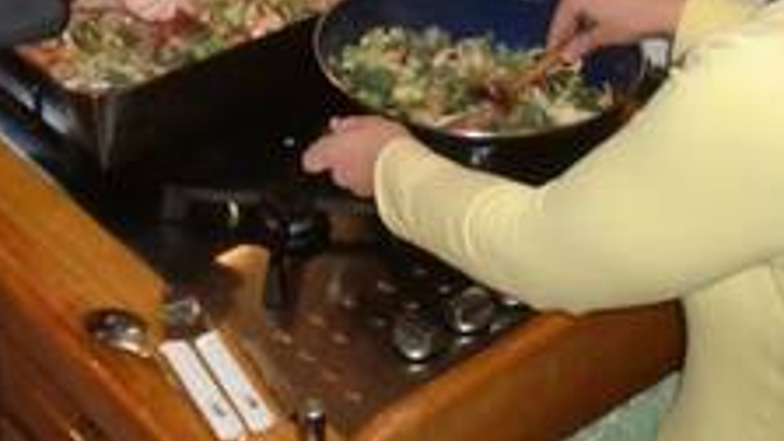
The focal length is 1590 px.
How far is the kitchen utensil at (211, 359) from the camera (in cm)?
144.9
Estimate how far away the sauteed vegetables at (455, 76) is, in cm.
172.4
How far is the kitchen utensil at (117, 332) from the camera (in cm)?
147.3
